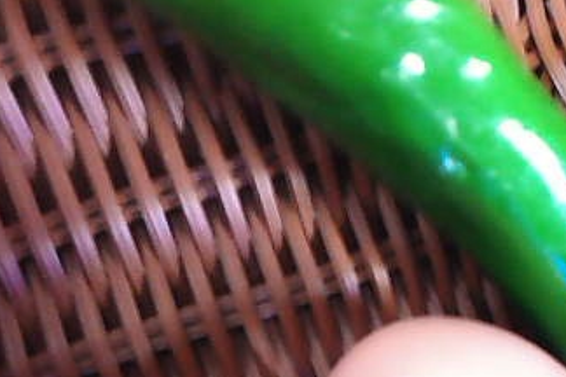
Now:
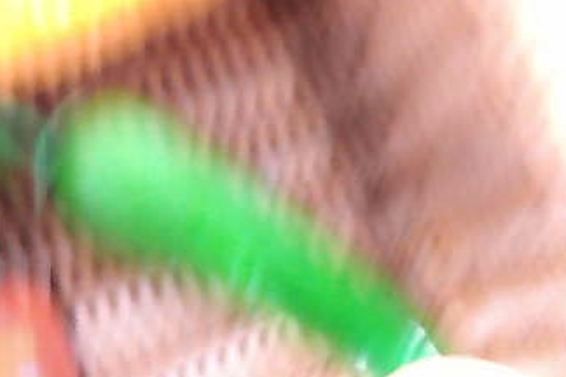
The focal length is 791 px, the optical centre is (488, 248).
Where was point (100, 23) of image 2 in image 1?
out of view
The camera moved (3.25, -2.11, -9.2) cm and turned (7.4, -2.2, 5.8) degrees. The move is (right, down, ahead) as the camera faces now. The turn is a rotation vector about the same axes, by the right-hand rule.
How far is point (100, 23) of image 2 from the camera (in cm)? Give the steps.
Match in image 1: out of view, so can't triangulate
Estimated depth ≈ 18.5 cm
